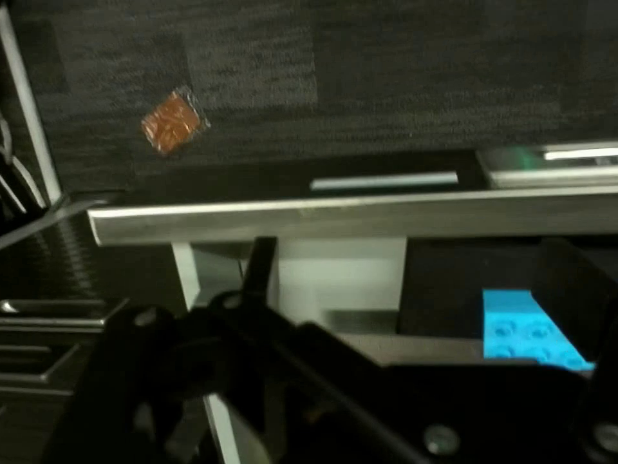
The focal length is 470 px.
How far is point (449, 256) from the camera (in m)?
0.25
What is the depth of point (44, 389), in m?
0.41
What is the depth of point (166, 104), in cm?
113.8
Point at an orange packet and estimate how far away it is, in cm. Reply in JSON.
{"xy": [173, 122], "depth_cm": 115.1}
